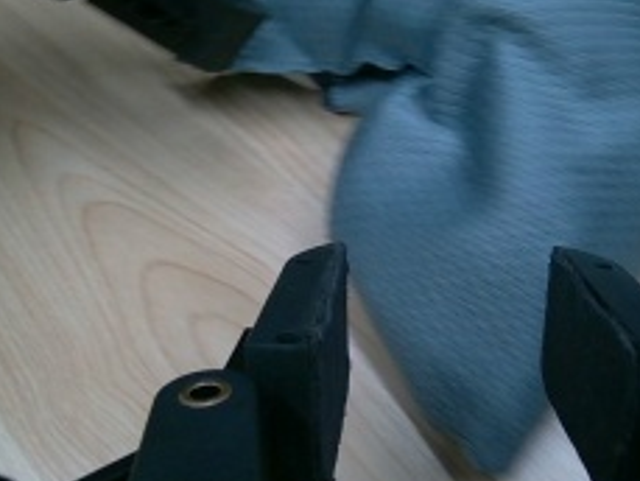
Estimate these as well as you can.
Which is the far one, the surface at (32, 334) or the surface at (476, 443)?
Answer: the surface at (32, 334)
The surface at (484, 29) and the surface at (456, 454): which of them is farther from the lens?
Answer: the surface at (484, 29)
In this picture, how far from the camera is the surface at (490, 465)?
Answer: 4.7 inches
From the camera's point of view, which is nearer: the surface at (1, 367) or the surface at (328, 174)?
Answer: the surface at (1, 367)
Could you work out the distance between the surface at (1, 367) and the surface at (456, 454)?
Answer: 4.2 inches
